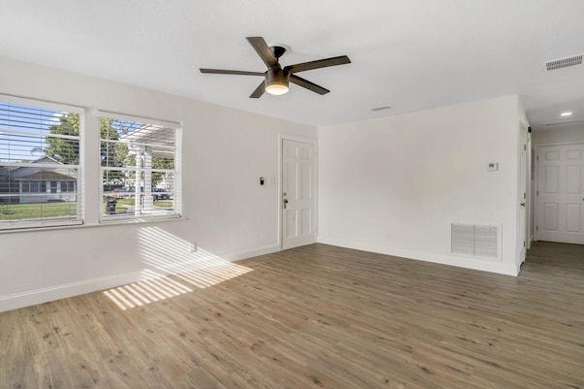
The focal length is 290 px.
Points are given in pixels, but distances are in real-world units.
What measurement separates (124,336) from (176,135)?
9.03 feet

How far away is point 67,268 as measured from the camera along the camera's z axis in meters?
3.39

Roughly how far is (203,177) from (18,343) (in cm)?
276

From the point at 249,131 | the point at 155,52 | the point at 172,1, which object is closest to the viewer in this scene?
the point at 172,1

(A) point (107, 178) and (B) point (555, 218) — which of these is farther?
(B) point (555, 218)

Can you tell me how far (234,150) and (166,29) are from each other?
262 centimetres

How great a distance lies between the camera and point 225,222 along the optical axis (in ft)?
16.0

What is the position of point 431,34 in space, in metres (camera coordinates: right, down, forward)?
(1.21, -1.39, 2.48)

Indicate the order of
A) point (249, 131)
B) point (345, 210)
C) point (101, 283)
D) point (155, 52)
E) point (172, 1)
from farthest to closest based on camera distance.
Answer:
1. point (345, 210)
2. point (249, 131)
3. point (101, 283)
4. point (155, 52)
5. point (172, 1)

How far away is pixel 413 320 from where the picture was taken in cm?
283

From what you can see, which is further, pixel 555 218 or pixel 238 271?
pixel 555 218

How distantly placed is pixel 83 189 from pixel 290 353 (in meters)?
3.05

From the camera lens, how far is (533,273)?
430 centimetres

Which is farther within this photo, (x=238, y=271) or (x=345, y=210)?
(x=345, y=210)

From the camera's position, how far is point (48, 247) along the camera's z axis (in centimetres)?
328

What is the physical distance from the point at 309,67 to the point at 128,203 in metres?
2.99

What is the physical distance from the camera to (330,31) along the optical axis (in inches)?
96.0

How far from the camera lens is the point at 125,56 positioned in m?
2.97

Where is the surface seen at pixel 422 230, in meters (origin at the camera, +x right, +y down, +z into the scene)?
(2.29, 0.63, 5.08)

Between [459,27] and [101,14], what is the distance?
2.86 meters

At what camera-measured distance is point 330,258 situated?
5184mm

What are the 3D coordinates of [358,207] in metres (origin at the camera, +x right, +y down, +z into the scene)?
(1.37, 0.25, 5.92)

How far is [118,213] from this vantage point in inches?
150
